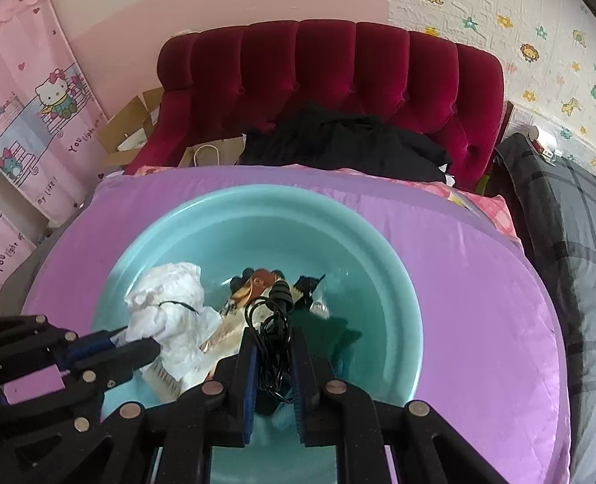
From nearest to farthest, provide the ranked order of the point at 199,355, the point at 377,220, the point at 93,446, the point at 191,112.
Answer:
the point at 93,446, the point at 199,355, the point at 377,220, the point at 191,112

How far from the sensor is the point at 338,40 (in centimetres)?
66.5

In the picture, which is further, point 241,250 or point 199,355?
point 241,250

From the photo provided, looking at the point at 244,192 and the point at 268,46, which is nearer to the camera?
the point at 244,192

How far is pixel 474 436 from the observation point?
6.93 inches

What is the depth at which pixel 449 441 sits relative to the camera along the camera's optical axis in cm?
4.9

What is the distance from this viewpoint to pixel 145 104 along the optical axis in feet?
3.439

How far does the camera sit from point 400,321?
0.590 ft

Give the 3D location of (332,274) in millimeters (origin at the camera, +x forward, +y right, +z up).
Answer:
(255, 33, -31)

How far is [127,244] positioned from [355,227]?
1.030ft

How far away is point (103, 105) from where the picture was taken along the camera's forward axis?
104.4 cm

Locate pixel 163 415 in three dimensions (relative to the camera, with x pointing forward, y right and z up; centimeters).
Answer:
(6.0, -3.8, -5.0)

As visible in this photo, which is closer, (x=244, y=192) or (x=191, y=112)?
(x=244, y=192)

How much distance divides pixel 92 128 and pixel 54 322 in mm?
1227

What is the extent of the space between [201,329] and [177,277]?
39 millimetres

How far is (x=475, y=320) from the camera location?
24.7 centimetres

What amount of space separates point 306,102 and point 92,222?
0.719 meters

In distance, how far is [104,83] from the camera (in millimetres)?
934

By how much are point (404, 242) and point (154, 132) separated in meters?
0.938

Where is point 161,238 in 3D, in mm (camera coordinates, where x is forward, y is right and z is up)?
(236, -131, 6)

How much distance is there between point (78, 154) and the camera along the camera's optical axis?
3.124ft

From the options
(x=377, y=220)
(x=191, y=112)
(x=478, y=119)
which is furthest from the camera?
(x=191, y=112)

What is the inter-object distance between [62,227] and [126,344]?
1.426 ft
